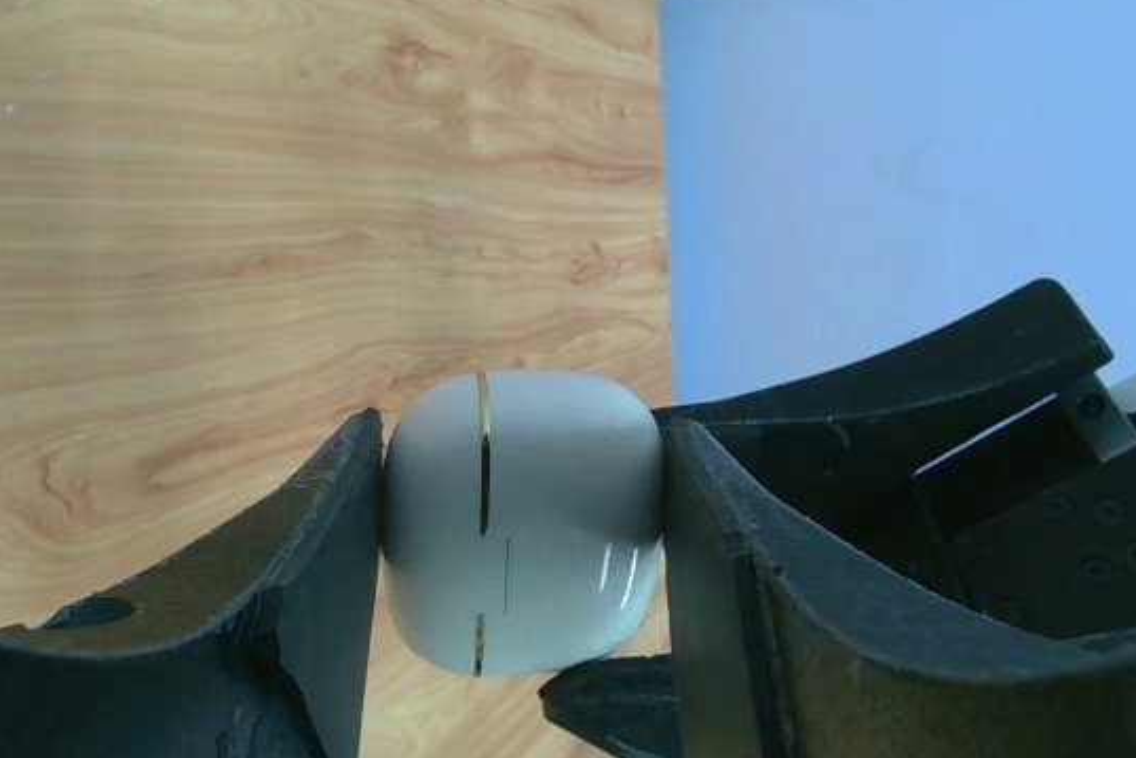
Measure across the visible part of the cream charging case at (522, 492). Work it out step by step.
Real span ≈ 4.6 cm
Endpoints: (522, 372), (522, 672)
Span in the image = 672 - 372 = 300 px
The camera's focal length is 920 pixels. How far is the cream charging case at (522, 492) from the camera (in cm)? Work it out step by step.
Distance from the camera = focal length × real span / span in the image = 920 × 4.6 / 300 = 14.1 cm
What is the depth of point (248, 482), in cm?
40.9
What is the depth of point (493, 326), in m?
0.583
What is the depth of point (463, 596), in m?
0.133
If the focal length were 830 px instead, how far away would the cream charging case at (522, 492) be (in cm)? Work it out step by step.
Distance from the camera = focal length × real span / span in the image = 830 × 4.6 / 300 = 12.7 cm
